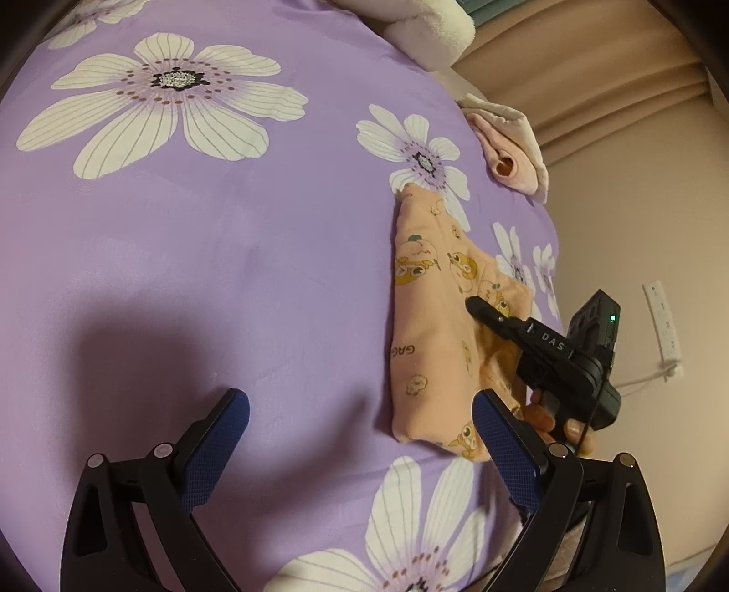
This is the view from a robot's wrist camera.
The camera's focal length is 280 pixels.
If you measured from the camera, would the point at 582,192 or the point at 214,152 be closer?
Answer: the point at 214,152
What's the range from the camera to the point at 327,200?
Answer: 20.5 centimeters
For this image, is the camera closer to the point at 494,286 or not, when compared with the point at 216,432?
Answer: nope
Tell me the distance between the camera and the point at 235,145.
Answer: 15.9 centimeters
How far away does the point at 419,519 sit from the point where this was shot?
Answer: 16.2 centimeters
